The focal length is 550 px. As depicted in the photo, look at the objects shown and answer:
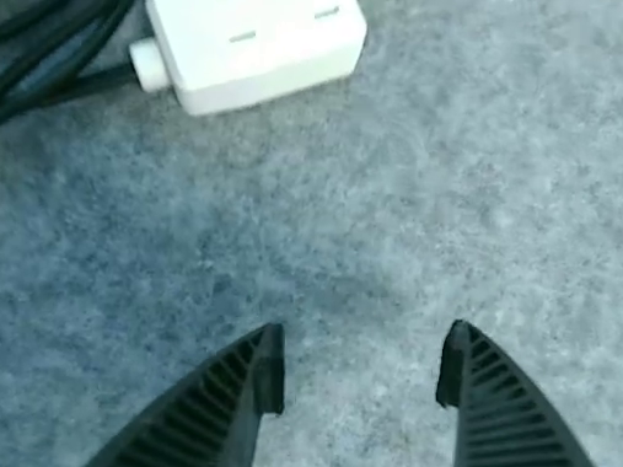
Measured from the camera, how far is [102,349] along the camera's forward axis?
154 millimetres

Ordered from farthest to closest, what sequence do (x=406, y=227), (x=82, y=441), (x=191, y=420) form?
(x=406, y=227), (x=82, y=441), (x=191, y=420)

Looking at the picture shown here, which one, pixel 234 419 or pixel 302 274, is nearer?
pixel 234 419

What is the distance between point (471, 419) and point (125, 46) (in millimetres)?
146

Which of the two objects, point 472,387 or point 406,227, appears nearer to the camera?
point 472,387

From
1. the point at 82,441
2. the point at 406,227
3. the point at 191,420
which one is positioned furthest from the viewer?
the point at 406,227

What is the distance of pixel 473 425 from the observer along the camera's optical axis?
0.311 ft

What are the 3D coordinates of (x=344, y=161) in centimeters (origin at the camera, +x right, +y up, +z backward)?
(1.1, 2.3, -17.5)

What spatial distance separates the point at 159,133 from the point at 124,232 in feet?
0.105

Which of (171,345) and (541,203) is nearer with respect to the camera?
(171,345)

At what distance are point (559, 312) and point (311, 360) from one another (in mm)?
81

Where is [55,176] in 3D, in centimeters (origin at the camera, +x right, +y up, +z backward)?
(-7.3, 1.6, -16.2)

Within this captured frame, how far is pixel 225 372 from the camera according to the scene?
11.3 cm

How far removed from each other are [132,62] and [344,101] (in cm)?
6.5

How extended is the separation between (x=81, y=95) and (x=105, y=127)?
11mm

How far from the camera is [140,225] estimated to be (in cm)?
16.2

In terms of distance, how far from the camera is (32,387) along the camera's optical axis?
149 mm

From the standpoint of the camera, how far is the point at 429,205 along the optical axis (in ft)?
0.578

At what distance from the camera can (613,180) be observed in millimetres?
188

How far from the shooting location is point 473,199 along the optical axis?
17.9cm

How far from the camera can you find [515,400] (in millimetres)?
101

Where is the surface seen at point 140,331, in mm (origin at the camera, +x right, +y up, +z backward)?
(-48, -27, -156)
